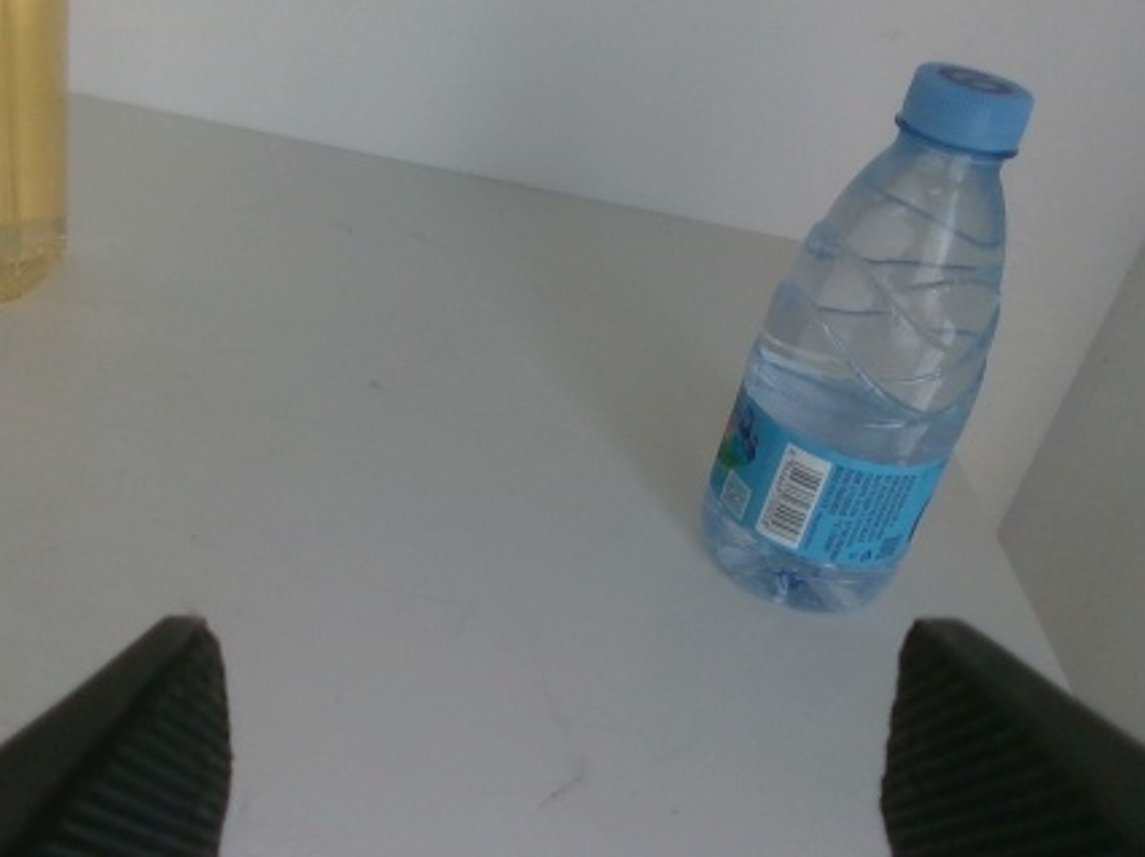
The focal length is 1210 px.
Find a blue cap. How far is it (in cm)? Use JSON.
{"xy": [966, 106], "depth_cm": 31.6}
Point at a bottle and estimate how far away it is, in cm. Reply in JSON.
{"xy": [882, 318], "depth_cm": 34.3}
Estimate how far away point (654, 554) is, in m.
0.407
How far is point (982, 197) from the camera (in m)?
0.333
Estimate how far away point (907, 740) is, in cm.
11.2
